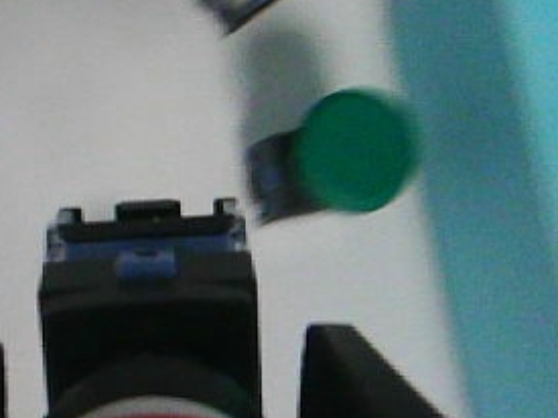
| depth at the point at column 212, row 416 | 9.9 cm |
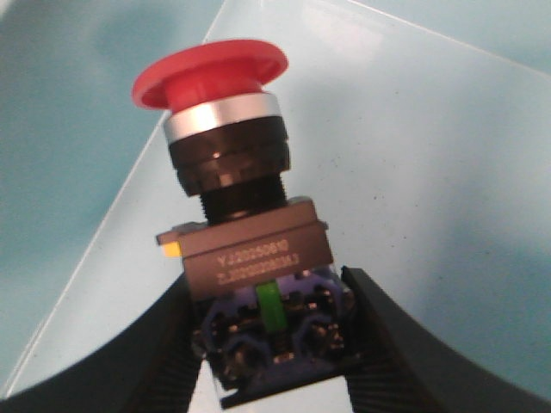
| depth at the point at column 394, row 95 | 21.5 cm |
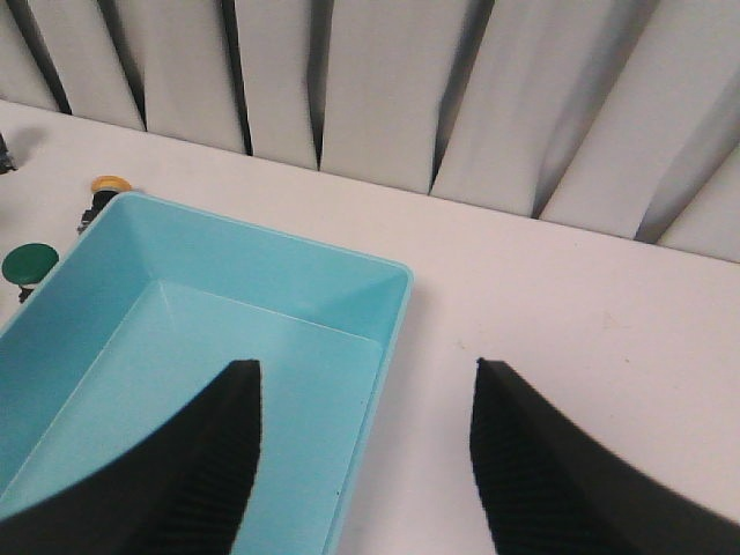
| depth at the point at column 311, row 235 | 56.8 cm |
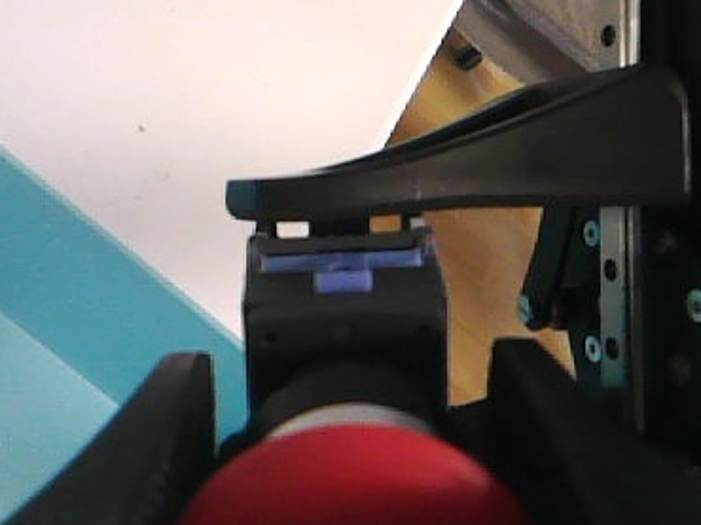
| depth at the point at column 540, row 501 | 9.8 cm |
